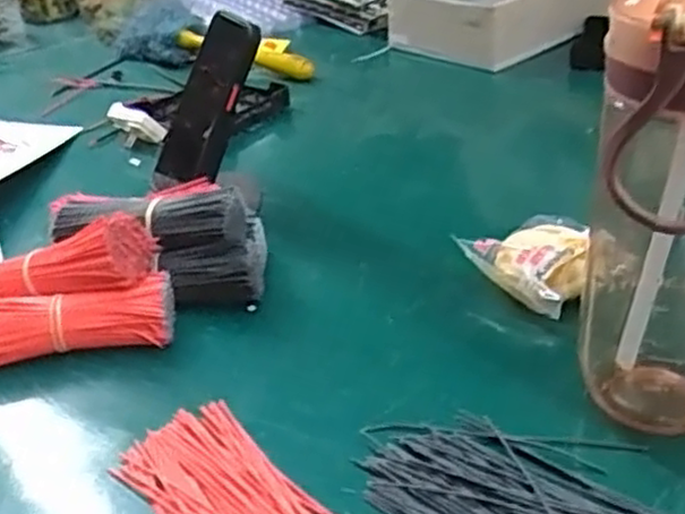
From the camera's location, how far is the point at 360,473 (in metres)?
0.368

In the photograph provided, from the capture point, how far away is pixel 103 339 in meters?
0.454

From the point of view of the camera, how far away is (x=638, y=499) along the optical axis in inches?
13.46

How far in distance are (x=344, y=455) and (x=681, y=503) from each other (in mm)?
147

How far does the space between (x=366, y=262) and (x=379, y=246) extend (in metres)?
0.021

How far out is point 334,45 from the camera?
100.5 centimetres

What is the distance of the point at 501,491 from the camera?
0.346m

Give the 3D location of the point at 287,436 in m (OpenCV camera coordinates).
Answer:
(-0.028, 0.089, 0.397)

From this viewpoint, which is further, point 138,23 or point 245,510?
point 138,23

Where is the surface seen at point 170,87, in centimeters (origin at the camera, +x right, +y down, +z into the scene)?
(-18.9, -18.6, 86.1)

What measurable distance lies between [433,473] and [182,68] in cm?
66.6

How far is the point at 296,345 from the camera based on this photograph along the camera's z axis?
1.525 ft

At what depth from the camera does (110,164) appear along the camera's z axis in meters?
0.719

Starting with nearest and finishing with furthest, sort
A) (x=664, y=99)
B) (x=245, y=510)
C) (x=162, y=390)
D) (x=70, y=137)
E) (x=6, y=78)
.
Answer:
(x=664, y=99) < (x=245, y=510) < (x=162, y=390) < (x=70, y=137) < (x=6, y=78)

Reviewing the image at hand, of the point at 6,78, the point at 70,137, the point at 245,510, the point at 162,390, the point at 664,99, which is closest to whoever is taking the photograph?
the point at 664,99

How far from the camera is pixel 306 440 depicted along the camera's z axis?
394mm

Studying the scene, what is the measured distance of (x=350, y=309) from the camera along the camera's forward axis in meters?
0.487

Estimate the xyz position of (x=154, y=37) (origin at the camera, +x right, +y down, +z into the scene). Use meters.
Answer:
(-0.223, -0.260, 0.926)

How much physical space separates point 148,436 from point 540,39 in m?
0.620

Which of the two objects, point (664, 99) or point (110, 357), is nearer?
point (664, 99)

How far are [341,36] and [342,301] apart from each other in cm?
58.2

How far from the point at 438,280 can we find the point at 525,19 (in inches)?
16.22

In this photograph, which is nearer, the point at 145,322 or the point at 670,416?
the point at 670,416
